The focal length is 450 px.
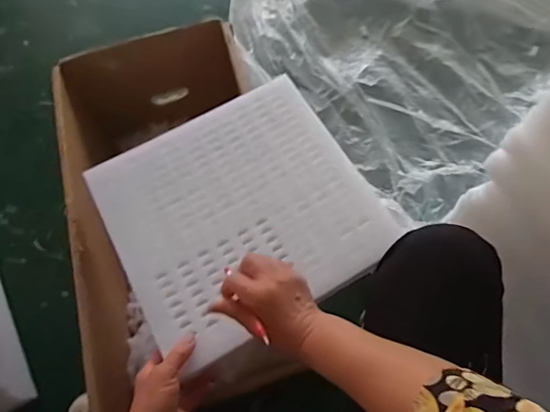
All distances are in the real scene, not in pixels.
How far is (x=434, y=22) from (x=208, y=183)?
90.6 cm

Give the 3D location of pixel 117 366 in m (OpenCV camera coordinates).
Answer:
(-0.228, 0.235, 0.676)

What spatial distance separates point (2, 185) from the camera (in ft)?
4.073

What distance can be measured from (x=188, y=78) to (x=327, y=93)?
0.352 metres

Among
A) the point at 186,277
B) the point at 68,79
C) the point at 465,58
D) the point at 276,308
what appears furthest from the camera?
the point at 465,58

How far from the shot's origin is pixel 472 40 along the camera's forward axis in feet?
3.880

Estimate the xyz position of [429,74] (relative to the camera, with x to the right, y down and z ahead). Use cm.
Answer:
(39.5, -33.6, 112.9)

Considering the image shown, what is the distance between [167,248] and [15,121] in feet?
3.039

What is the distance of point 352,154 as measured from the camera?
3.515 ft

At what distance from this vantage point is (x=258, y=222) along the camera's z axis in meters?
0.633

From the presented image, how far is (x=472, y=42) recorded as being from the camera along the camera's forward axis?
3.879 ft

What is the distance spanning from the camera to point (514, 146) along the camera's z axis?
0.456m

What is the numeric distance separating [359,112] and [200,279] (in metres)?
0.677

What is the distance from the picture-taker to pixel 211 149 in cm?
68.3

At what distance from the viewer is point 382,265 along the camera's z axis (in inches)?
20.86

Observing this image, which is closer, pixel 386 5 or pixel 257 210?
pixel 257 210

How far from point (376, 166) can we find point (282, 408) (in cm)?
55.9

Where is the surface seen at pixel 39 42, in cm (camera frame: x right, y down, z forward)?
(-70.4, -49.1, 140.0)

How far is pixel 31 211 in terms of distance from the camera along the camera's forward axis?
1158 millimetres

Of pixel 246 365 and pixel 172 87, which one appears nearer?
pixel 246 365

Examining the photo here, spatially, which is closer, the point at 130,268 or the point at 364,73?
the point at 130,268

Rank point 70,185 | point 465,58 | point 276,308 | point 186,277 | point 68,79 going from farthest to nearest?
point 465,58, point 68,79, point 70,185, point 186,277, point 276,308

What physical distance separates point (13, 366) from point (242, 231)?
23.31 inches
